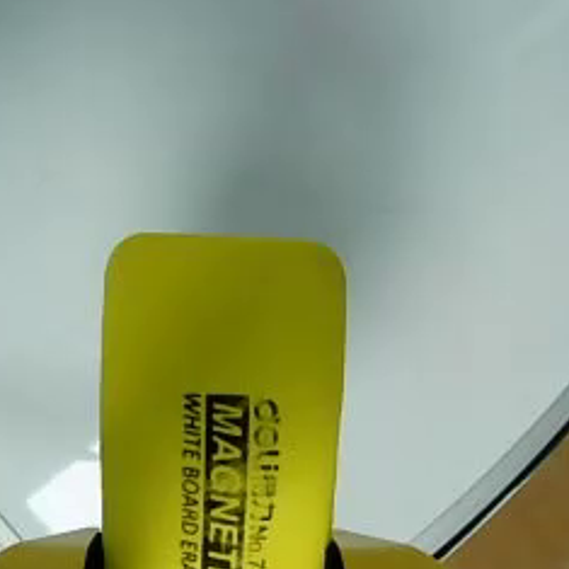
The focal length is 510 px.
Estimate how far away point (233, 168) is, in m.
0.233
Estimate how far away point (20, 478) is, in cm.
22.8
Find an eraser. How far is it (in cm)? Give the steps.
Pixel: (219, 463)
Endpoints: (100, 471), (335, 480)
Apparent size = √((335 − 100)² + (480 − 471)²) = 235 px
Real size ≈ 4.3 cm
Depth = focal length × real size / apparent size = 510 × 4.3 / 235 = 9.3 cm
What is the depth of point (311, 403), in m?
0.092
